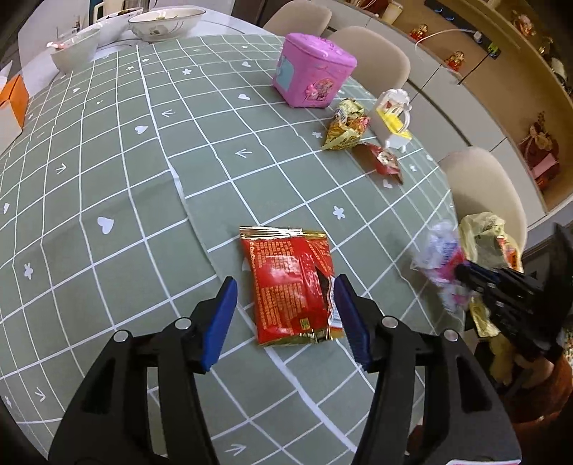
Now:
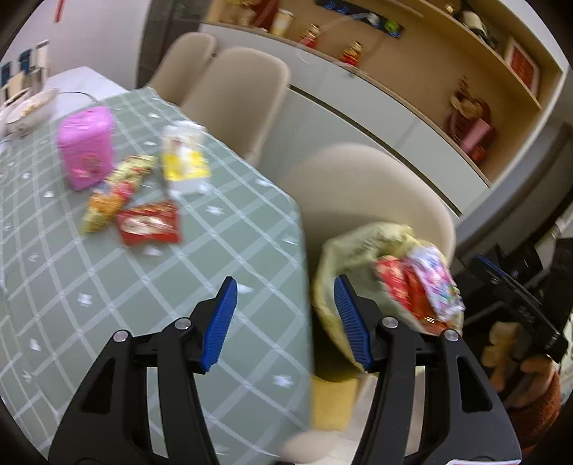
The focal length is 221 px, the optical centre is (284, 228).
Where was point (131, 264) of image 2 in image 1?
[376, 188]
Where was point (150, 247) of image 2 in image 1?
[384, 180]
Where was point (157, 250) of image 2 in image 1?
[390, 185]
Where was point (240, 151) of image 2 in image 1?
hidden
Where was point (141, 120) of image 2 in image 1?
hidden
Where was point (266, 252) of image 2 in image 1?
[444, 210]
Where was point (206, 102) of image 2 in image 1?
hidden
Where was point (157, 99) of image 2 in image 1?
hidden
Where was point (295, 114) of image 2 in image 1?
hidden
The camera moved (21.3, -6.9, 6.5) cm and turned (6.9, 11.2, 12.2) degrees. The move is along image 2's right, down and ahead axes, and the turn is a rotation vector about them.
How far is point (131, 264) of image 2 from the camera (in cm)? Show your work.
Match in image 1: (376, 188)
Lens distortion: too large to triangulate
Depth by eye ≈ 19.2 cm
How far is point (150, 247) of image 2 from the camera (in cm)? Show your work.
Match in image 1: (384, 180)
Lens distortion: too large to triangulate
Depth by eye ≈ 21.2 cm
